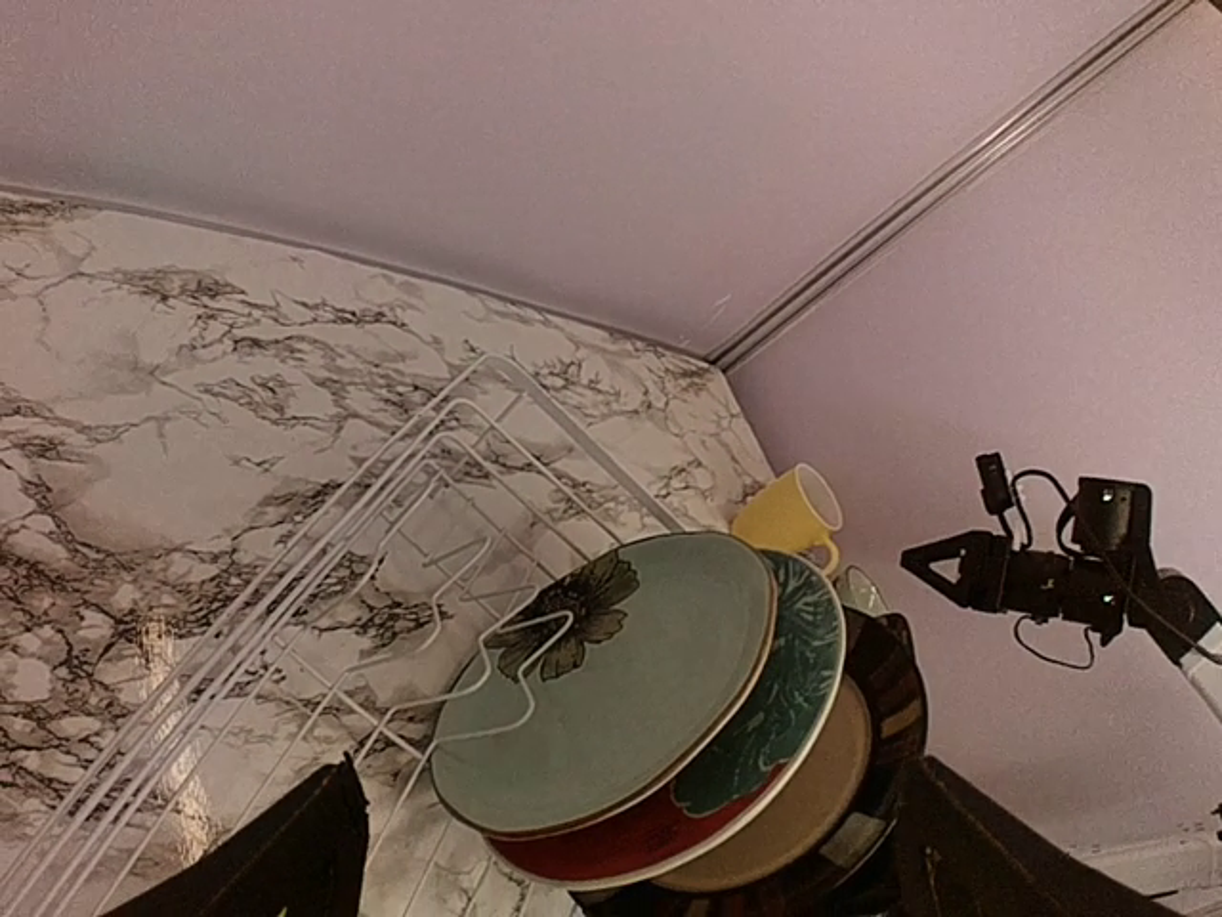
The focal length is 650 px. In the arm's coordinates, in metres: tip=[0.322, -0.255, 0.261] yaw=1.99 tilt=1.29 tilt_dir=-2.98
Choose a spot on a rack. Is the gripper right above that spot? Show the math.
Rack: pixel (337, 650)
Going straight down, the gripper lands at: (266, 869)
Offset right in the image ≈ 0.012 m
Offset up in the image ≈ 0.129 m
Image right, in the arm's axes = (cos(yaw), sin(yaw)) = (cos(1.99), sin(1.99)) = (-0.407, 0.913)
Image up, in the arm's axes = (-sin(yaw), cos(yaw)) = (-0.913, -0.407)
Move = offset right · image right + offset up · image up = 0.012 · (-0.407, 0.913) + 0.129 · (-0.913, -0.407) = (-0.123, -0.042) m
Goal = tip + move = (0.322, -0.255) + (-0.123, -0.042) = (0.199, -0.297) m
Length of the move = √((-0.123)² + (-0.042)²) = 0.130 m
Lined up (within 0.02 m)? 0.130 ≥ 0.02, so no
